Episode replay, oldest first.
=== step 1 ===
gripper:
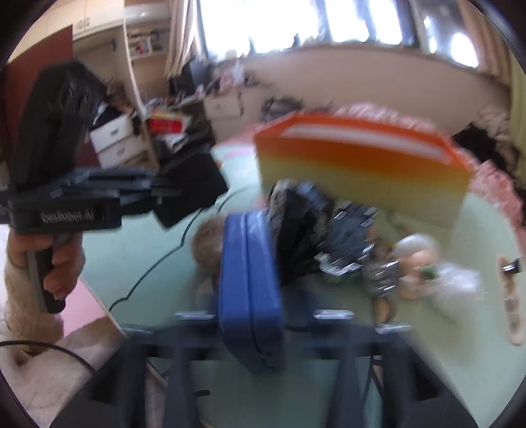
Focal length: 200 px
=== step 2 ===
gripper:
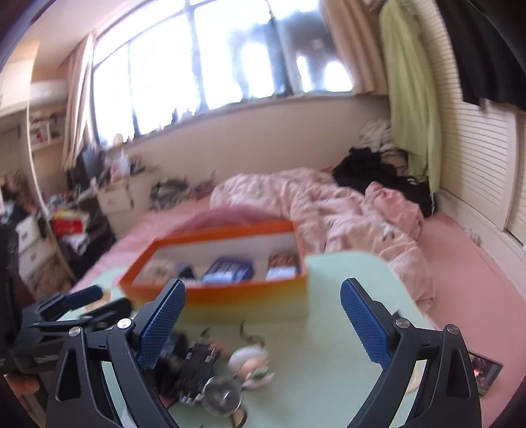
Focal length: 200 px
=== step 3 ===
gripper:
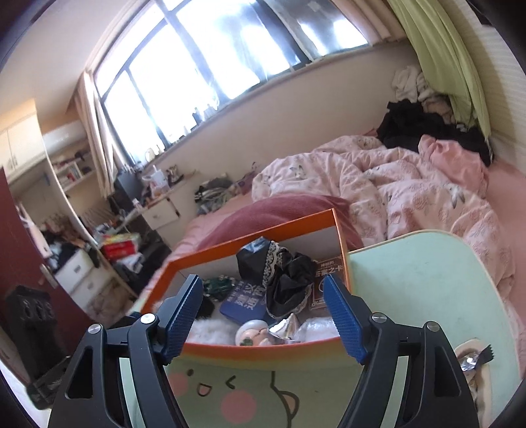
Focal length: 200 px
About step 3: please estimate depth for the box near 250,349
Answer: approx. 11.1 centimetres
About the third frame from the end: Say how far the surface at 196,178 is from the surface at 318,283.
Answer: approx. 10.8 centimetres
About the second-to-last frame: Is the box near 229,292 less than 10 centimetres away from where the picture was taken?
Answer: no
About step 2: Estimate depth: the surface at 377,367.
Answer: approx. 13.4 centimetres
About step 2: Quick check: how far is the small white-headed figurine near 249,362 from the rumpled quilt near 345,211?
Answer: approx. 54.3 centimetres
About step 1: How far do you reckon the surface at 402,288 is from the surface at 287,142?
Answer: approx. 16.9 centimetres
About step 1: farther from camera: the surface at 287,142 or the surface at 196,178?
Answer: the surface at 287,142
